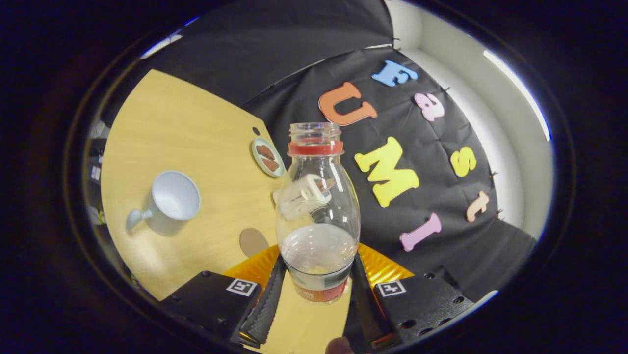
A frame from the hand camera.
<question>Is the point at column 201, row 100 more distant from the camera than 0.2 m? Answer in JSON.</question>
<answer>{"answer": true}</answer>
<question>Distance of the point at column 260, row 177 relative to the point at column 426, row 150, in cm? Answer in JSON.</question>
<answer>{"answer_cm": 92.6}</answer>
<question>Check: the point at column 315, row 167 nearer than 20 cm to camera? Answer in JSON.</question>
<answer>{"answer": true}</answer>
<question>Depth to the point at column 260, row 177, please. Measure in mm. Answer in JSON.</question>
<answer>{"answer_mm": 553}</answer>
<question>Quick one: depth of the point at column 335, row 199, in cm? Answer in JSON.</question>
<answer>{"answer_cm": 9.0}</answer>
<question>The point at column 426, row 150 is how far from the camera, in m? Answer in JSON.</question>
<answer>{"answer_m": 0.811}</answer>
